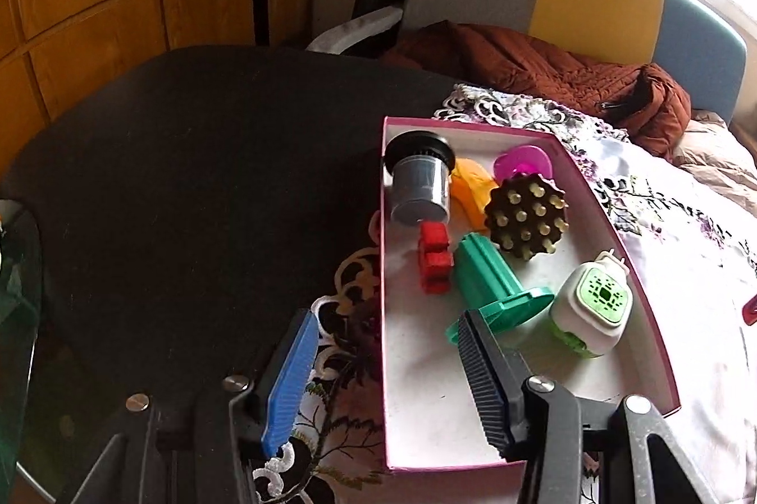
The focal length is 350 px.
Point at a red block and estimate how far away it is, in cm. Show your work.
Location: (434, 265)
Endpoints: (435, 221), (435, 294)
Size in the image = 294 − 221 = 73 px
Physical size ≈ 4.8 cm
Distance from the camera = focal length × physical size / size in the image = 350 × 4.8 / 73 = 23.0 cm
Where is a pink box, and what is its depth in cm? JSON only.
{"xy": [645, 310], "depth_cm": 19.4}
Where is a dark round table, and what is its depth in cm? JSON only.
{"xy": [199, 170], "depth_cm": 30.9}
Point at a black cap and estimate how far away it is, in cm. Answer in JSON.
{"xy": [428, 146], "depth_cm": 26.2}
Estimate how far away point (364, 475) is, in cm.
14.6
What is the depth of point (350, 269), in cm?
24.2
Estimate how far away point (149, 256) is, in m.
0.234
